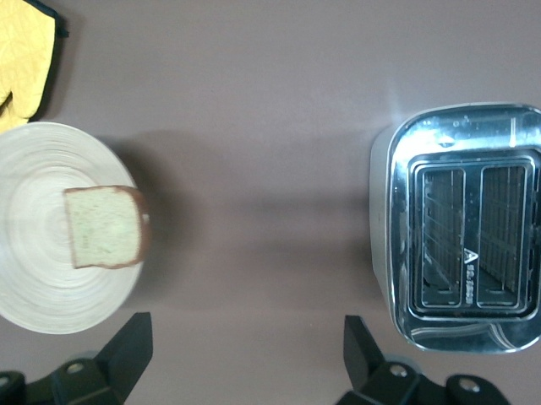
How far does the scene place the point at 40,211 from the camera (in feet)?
1.79

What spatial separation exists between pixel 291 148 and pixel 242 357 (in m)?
0.38

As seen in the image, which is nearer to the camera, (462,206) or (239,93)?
(462,206)

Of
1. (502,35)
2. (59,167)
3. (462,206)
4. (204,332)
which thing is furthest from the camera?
(204,332)

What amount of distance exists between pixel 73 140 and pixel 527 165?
1.876 ft

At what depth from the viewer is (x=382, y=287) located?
39.3 centimetres

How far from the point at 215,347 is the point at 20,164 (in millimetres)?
448

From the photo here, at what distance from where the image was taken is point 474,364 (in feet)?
1.69

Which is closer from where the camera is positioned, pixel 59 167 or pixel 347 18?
pixel 347 18

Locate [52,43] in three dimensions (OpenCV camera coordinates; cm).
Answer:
(-35.8, -26.2, 52.7)

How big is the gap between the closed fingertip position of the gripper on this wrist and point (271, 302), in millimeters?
406

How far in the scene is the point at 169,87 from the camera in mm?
529

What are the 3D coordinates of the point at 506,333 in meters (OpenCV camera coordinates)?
(0.233, 0.129, 0.322)

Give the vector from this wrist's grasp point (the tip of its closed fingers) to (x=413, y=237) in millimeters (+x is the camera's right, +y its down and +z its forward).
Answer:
(151, -26, 160)

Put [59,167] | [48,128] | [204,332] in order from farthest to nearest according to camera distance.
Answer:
[204,332] → [59,167] → [48,128]

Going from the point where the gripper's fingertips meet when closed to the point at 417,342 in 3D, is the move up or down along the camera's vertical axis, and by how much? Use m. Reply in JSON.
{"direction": "down", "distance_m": 0.084}

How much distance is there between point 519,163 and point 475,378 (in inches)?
10.75

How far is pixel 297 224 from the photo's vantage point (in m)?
0.53

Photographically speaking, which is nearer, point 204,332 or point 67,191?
point 67,191

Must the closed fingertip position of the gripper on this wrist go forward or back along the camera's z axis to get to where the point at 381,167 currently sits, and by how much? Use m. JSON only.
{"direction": "forward", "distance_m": 0.194}

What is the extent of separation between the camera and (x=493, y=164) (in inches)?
11.80

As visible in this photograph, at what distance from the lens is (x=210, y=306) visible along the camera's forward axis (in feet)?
1.89

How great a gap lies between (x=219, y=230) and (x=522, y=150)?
1.370 feet

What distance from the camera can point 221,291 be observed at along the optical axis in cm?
56.6

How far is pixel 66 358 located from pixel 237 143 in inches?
21.66

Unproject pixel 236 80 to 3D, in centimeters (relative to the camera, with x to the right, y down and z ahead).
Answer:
(-5.7, -19.3, 51.0)

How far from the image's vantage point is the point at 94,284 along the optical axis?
20.89 inches
